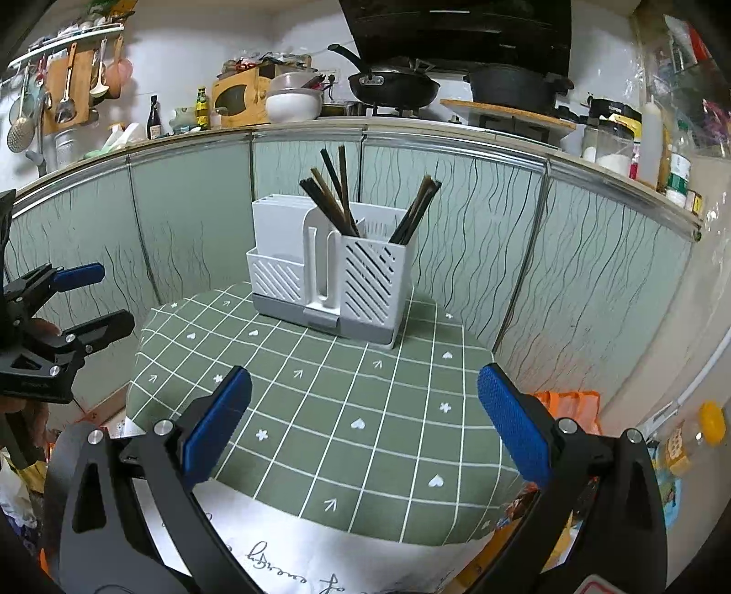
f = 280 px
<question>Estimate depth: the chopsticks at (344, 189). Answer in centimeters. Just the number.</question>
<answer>30.3</answer>
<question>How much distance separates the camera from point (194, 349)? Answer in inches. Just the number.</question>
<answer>14.4</answer>
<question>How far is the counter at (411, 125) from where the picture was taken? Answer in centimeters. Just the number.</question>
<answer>56.8</answer>
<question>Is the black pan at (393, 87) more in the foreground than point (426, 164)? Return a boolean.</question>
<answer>False</answer>
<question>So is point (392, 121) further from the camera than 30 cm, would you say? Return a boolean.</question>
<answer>True</answer>
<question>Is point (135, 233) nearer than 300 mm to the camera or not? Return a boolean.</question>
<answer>False</answer>
